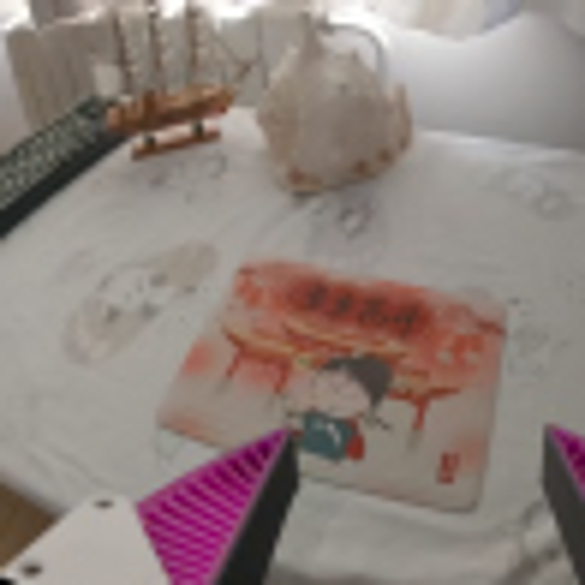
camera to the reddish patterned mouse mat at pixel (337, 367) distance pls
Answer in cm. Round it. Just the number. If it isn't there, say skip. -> 44
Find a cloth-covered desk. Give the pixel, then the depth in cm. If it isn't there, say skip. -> (116, 468), 39 cm
